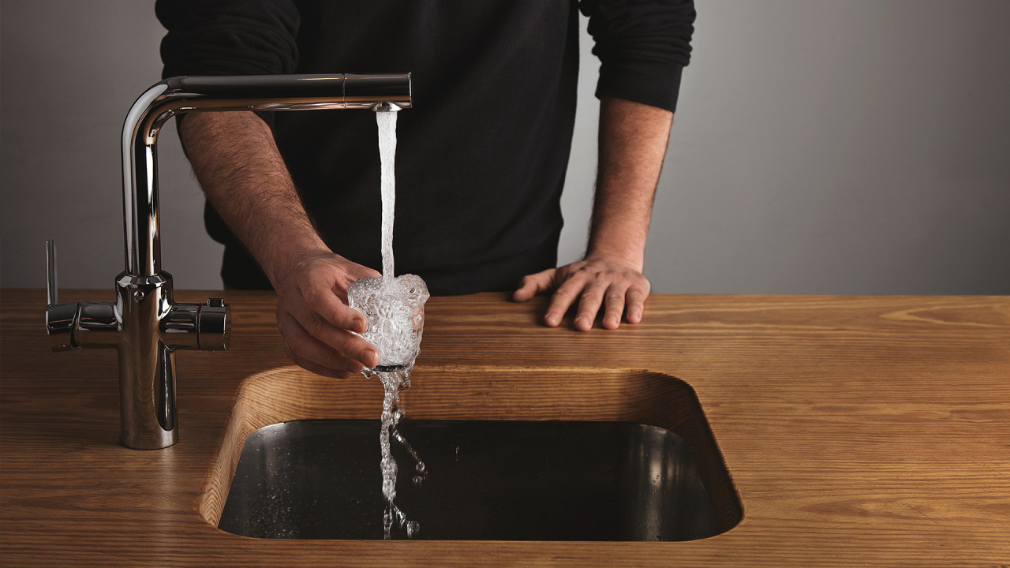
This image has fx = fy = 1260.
which is nearer, the faucet body or the sink basin at (475, 460)
A) the faucet body
B) the sink basin
Answer: A
Along the viewing direction, how far away is the secondary faucet handle at (56, 309)?
A) 63.1 cm
B) 146.3 cm
C) 96.1 cm
D) 41.4 cm
Answer: C
Depth of the clear glass tumbler from the viewer?
A) 99.6 cm
B) 145.8 cm
Answer: A
